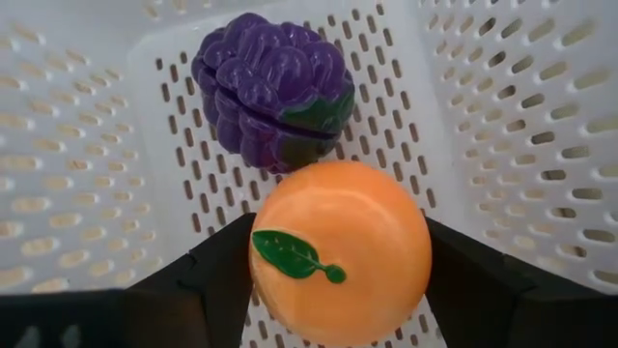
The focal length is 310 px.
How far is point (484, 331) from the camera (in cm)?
7.0
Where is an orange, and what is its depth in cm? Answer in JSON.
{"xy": [338, 207], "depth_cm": 7.7}
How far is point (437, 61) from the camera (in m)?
0.127
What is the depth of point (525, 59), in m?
0.090
